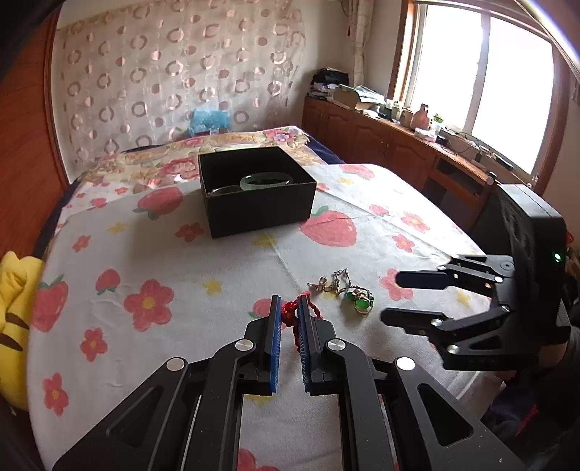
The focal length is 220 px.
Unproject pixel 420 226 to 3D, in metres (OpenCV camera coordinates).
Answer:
(0.214, -0.032, 0.319)

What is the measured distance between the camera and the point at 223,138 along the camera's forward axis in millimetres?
1221

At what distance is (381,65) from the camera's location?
56.12 inches

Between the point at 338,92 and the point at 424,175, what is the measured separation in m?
1.074

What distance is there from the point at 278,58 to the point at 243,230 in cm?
212.2

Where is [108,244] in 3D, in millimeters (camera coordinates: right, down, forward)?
(-234, -3, 218)

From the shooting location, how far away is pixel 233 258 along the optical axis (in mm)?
229

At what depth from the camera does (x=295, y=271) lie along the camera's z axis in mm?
227

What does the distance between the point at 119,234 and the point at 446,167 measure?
4.937ft

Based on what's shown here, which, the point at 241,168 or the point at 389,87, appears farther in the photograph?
the point at 389,87

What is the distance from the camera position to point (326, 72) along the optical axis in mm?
1641

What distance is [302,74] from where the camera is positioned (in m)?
1.743

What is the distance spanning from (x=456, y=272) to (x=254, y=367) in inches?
7.52

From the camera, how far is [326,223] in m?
0.291

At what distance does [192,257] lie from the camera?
22.3 cm

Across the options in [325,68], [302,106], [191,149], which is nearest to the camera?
[191,149]

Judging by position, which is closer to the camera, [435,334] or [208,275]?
[435,334]
